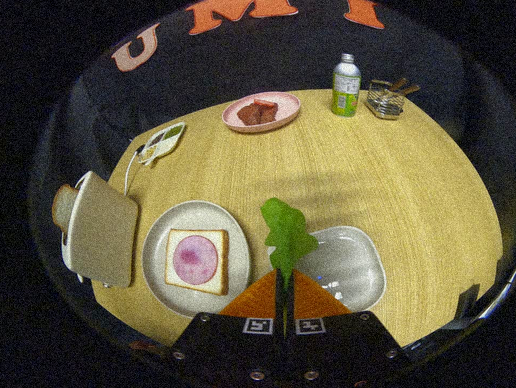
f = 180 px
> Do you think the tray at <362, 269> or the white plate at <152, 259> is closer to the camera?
The tray
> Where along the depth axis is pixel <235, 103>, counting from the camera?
Roughly 45.0 cm
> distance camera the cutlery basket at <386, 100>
Roughly 27.8 cm
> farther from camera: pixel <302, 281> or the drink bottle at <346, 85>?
The drink bottle at <346, 85>
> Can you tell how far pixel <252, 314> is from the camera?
Roughly 7.6 cm
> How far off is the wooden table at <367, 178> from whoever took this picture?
Roughly 24.2 cm
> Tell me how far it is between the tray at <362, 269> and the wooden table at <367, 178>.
Roughly 16.4 cm
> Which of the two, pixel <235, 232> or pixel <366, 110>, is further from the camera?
Pixel <366, 110>
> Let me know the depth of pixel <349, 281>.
Roughly 16.3 cm
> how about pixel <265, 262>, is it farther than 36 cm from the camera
No
